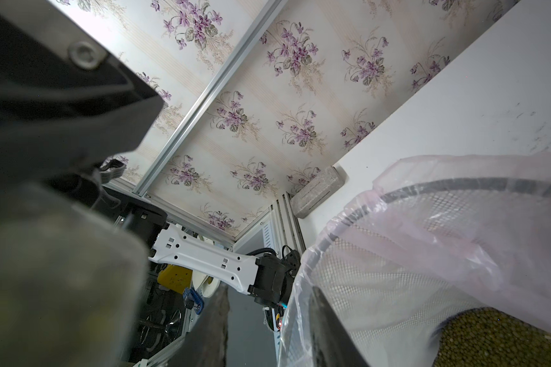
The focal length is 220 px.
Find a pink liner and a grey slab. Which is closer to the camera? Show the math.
Pink liner: pixel (456, 232), depth ≈ 17.1 cm
Grey slab: pixel (317, 191), depth ≈ 59.7 cm
Comparison: 17.1 < 59.7
Closer to the camera: pink liner
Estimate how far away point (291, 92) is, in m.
0.573
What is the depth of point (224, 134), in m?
0.618
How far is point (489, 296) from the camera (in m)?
0.197
